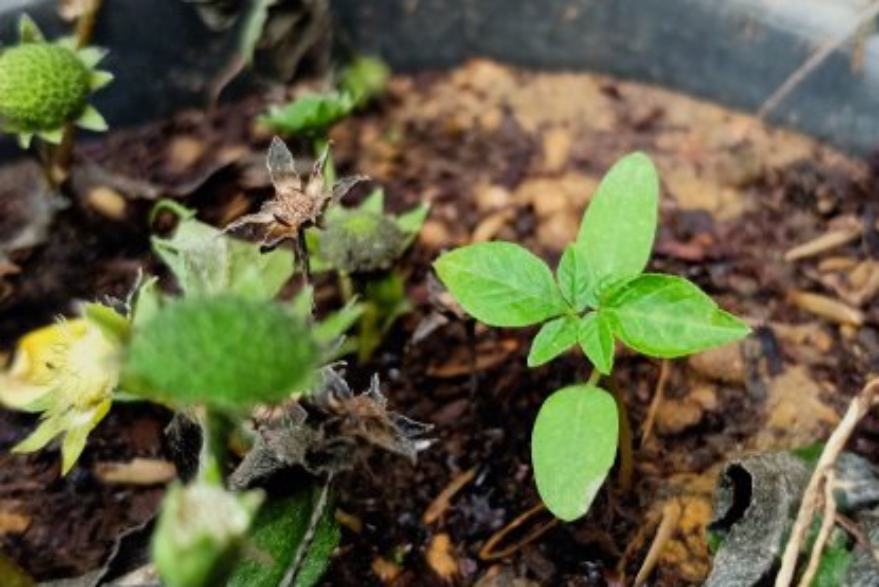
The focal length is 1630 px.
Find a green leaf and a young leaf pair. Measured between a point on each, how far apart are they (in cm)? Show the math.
Green leaf: pixel (267, 579), depth ≈ 21.3 cm
Young leaf pair: pixel (587, 323), depth ≈ 21.4 cm
Difference across the image ≈ 5.4 cm
Depth difference = 21.4 − 21.3 = 0.1 cm
Distance = √(difference across the image² + depth difference²) = √(5.4² + 0.1²) = 5.4 cm
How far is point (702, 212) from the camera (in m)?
0.283
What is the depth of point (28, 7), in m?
0.276
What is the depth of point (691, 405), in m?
0.247
